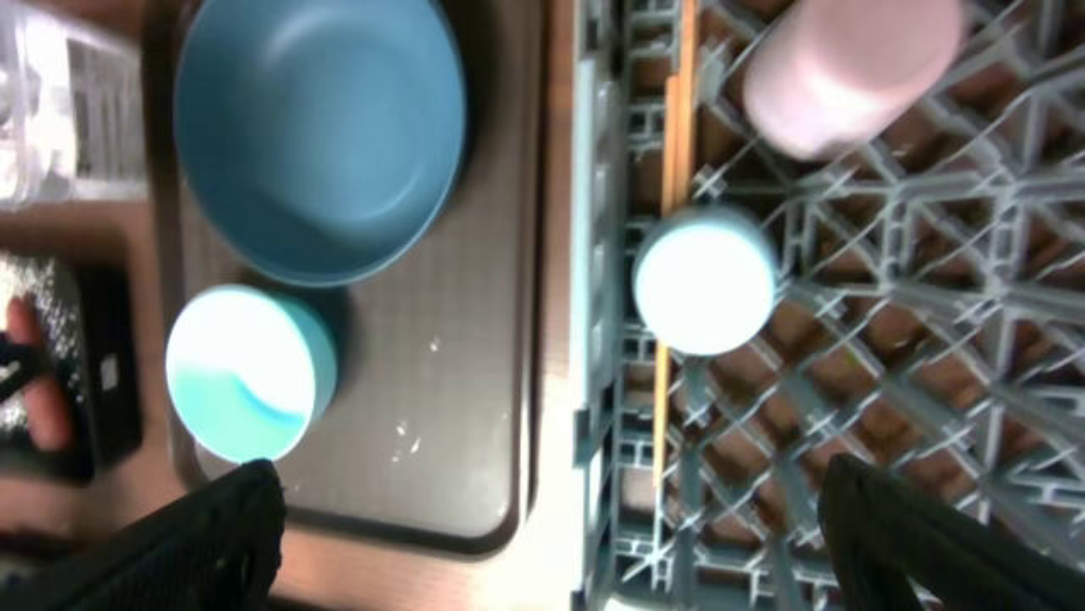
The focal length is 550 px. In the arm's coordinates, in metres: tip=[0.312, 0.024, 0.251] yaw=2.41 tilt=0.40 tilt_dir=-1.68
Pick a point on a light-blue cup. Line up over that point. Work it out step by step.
Light-blue cup: at (704, 280)
Where the gripper would land: (636, 318)
Error right in the picture ≈ 0.034 m
Error up in the picture ≈ 0.029 m
Picture right, in the arm's axes = (cos(yaw), sin(yaw)) = (cos(2.41), sin(2.41)) = (-0.744, 0.668)
Picture up, in the arm's axes = (-sin(yaw), cos(yaw)) = (-0.668, -0.744)
Move = error right × picture right + error up × picture up = 0.034 × (-0.744, 0.668) + 0.029 × (-0.668, -0.744) = (-0.045, 0.001) m
Target = tip + move = (0.312, 0.024) + (-0.045, 0.001) = (0.267, 0.025) m
Distance to move = √((-0.045)² + 0.001²) = 0.045 m
Lined up before the move (within 0.02 m)? 0.045 ≥ 0.02, so no
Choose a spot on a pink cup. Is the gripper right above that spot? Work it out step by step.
Pink cup: at (856, 70)
Where the gripper would land: (636, 318)
Error right in the picture ≈ 0.087 m
Error up in the picture ≈ 0.110 m
Picture right, in the arm's axes = (cos(yaw), sin(yaw)) = (cos(2.41), sin(2.41)) = (-0.744, 0.668)
Picture up, in the arm's axes = (-sin(yaw), cos(yaw)) = (-0.668, -0.744)
Move = error right × picture right + error up × picture up = 0.087 × (-0.744, 0.668) + 0.110 × (-0.668, -0.744) = (-0.138, -0.024) m
Target = tip + move = (0.312, 0.024) + (-0.138, -0.024) = (0.174, 0.000) m
Distance to move = √((-0.138)² + (-0.024)²) = 0.140 m
Lined up (within 0.02 m)? 0.140 ≥ 0.02, so no
